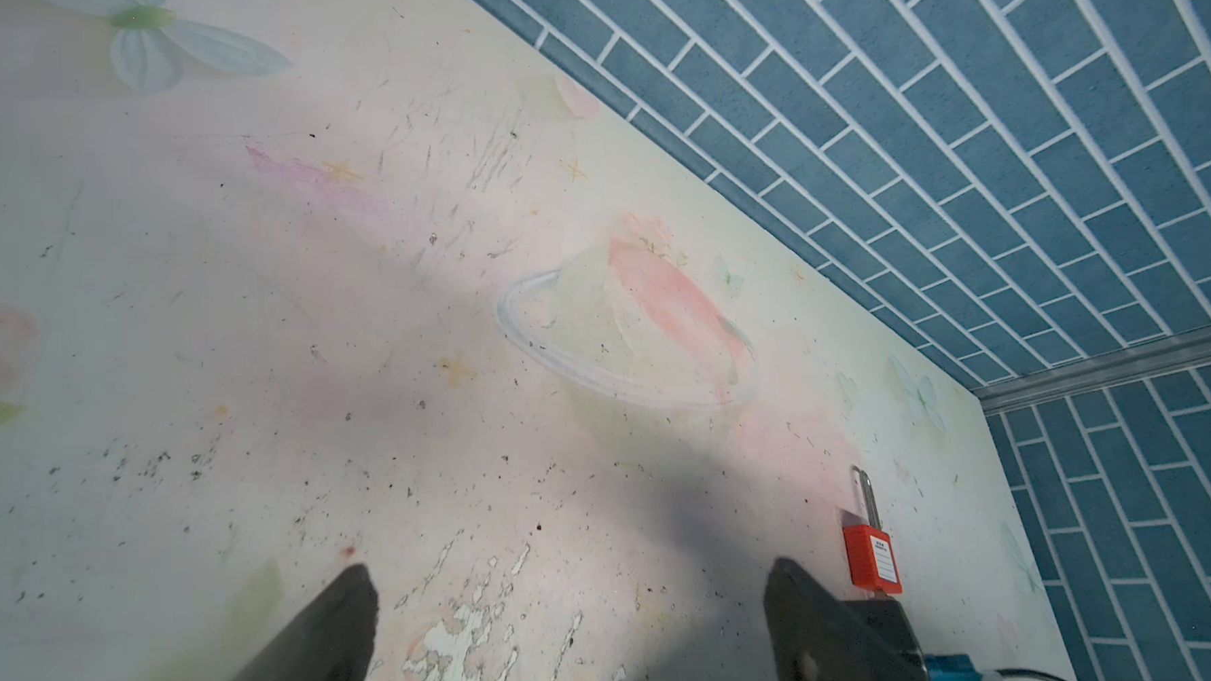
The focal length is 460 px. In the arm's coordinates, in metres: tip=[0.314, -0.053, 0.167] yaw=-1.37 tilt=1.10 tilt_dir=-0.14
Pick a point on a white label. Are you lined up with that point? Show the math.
White label: pixel (880, 544)
Where the gripper would land if lowered straight down: (367, 599)
Gap right in the image ≈ 0.417 m
Gap up in the image ≈ 0.035 m
Image right, in the arm's axes = (cos(yaw), sin(yaw)) = (cos(-1.37), sin(-1.37)) = (0.199, -0.980)
Image up, in the arm's axes = (-sin(yaw), cos(yaw)) = (0.980, 0.199)
Move = gap right * image right + gap up * image up = 0.417 * (0.199, -0.980) + 0.035 * (0.980, 0.199) = (0.117, -0.402) m
Goal = tip + move = (0.314, -0.053) + (0.117, -0.402) = (0.431, -0.455) m
Distance to move = sqrt(0.117^2 + (-0.402)^2) = 0.419 m
Lined up (within 0.02 m)? 0.419 >= 0.02, so no
